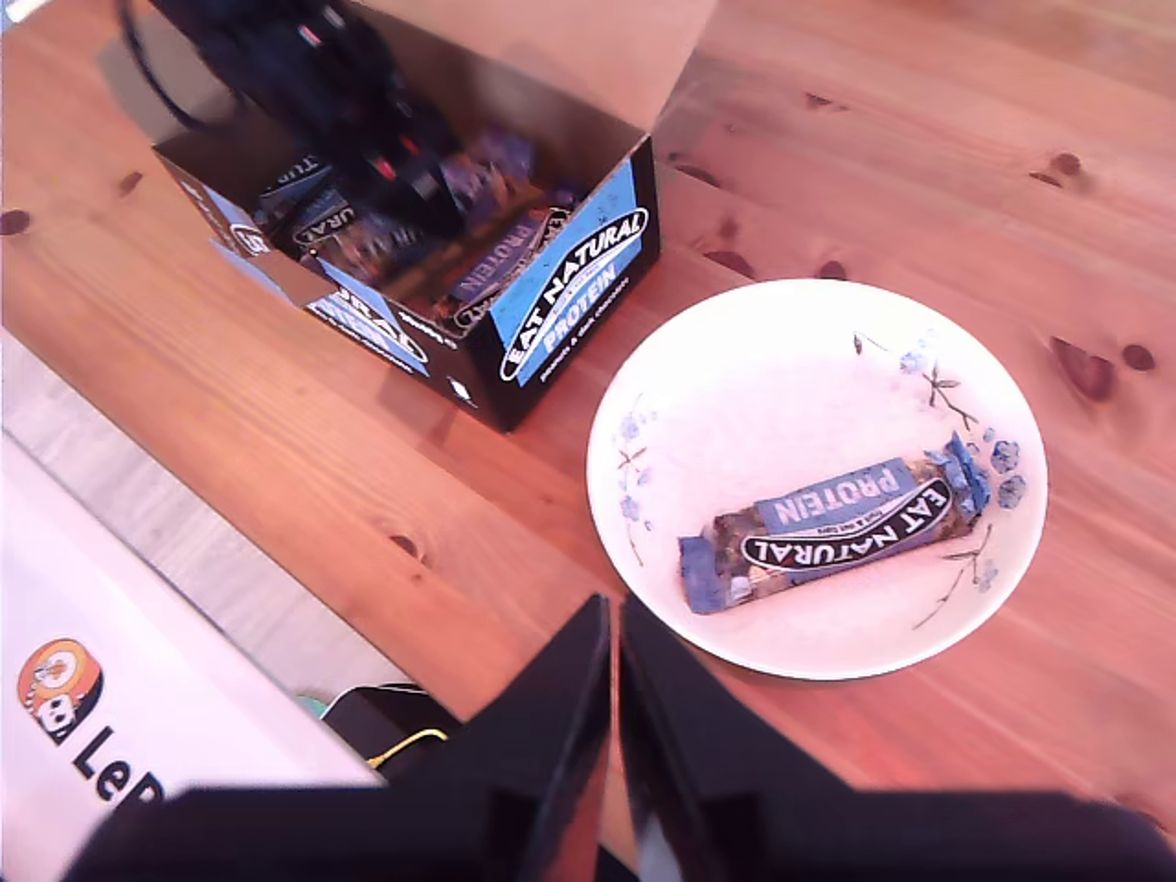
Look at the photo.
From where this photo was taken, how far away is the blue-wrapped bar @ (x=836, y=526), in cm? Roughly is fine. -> 35cm
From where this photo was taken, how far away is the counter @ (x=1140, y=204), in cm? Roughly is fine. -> 45cm
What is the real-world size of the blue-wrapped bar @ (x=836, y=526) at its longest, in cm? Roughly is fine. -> 14cm
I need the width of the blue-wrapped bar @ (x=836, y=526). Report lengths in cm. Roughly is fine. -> 4cm
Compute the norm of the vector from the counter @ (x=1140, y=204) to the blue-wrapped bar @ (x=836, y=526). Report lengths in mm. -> 266mm
